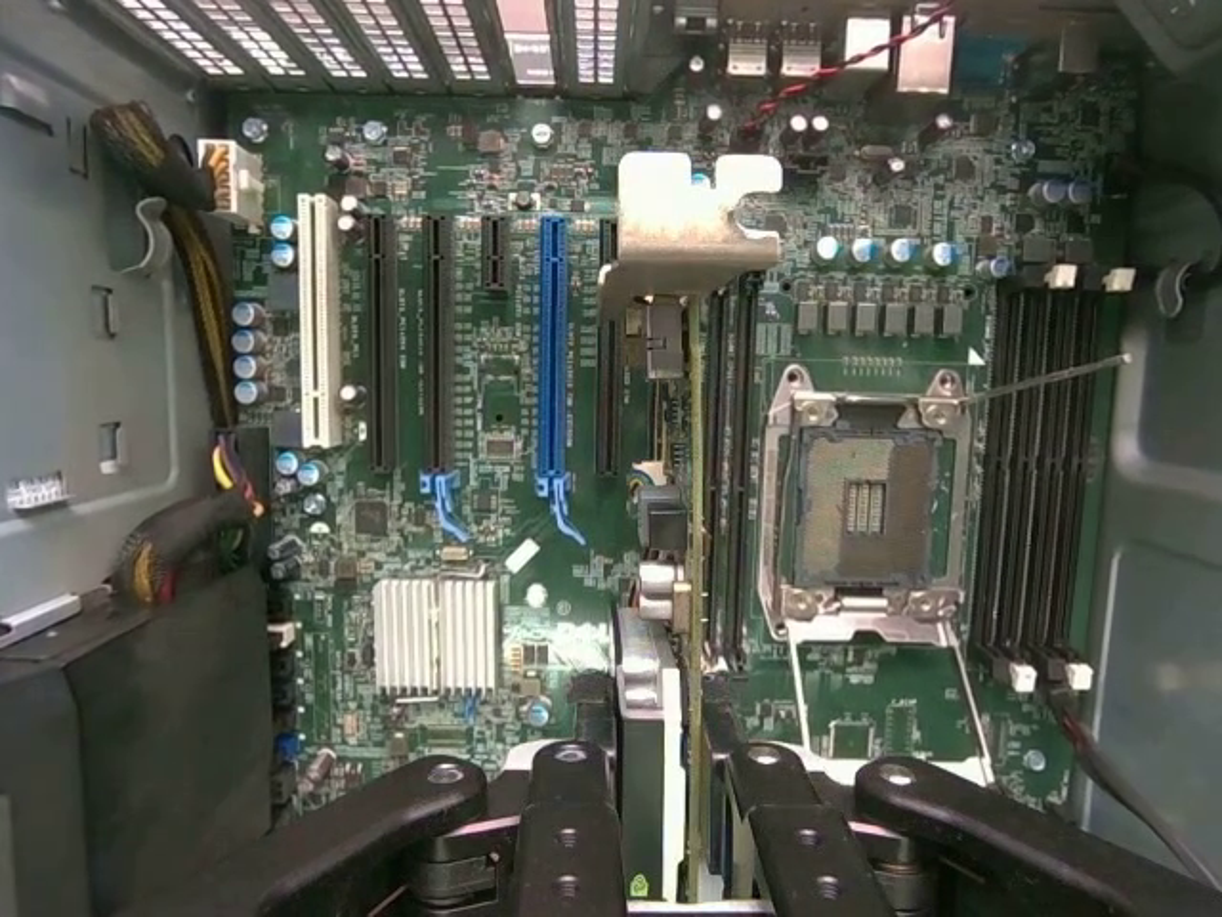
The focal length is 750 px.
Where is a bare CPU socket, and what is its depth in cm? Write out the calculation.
Position in the image: (860, 497)
Edges: (860, 631), (867, 396)
Size in the image = √((867 - 860)² + (631 - 396)²) = 235 px
Physical size ≈ 8.6 cm
Distance from the camera = focal length × physical size / size in the image = 750 × 8.6 / 235 = 27.4 cm
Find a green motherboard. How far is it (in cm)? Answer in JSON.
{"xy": [344, 556], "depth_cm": 27.9}
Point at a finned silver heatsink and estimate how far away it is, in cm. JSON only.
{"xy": [434, 629], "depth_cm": 28.0}
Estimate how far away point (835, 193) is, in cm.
26.7
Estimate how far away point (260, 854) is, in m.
0.08
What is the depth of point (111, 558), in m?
0.21
